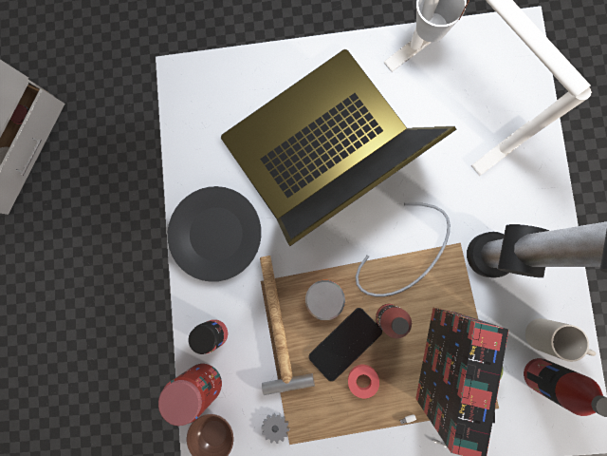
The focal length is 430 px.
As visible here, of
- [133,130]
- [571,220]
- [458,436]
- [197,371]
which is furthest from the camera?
[133,130]

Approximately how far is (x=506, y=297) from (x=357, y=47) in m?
0.655

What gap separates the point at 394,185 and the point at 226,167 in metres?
0.385

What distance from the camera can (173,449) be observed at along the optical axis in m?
1.644

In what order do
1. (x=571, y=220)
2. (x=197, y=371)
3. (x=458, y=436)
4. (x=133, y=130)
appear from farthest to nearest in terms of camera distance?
(x=133, y=130)
(x=571, y=220)
(x=197, y=371)
(x=458, y=436)

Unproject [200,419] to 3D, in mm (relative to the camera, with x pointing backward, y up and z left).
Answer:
(-920, -407, 219)

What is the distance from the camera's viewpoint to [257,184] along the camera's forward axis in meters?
0.977

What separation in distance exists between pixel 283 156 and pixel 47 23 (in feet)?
5.105

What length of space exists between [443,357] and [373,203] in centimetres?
35.6

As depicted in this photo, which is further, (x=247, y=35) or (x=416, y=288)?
(x=247, y=35)

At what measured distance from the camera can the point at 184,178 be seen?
3.289 ft

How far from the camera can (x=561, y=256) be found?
0.606 metres

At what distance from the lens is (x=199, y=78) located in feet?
3.363

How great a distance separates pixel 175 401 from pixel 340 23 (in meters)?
1.562

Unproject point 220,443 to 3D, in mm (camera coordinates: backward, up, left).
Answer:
(-932, -464, 179)

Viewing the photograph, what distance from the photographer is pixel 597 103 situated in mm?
1667

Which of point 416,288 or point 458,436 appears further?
point 416,288

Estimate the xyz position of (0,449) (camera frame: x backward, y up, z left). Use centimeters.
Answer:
(-168.9, -86.6, 118.6)

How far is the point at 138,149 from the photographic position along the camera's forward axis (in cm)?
177.6

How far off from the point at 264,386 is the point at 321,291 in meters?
0.235

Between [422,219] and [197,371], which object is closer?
[197,371]

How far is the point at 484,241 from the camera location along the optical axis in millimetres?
907

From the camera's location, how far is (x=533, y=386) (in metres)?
0.868
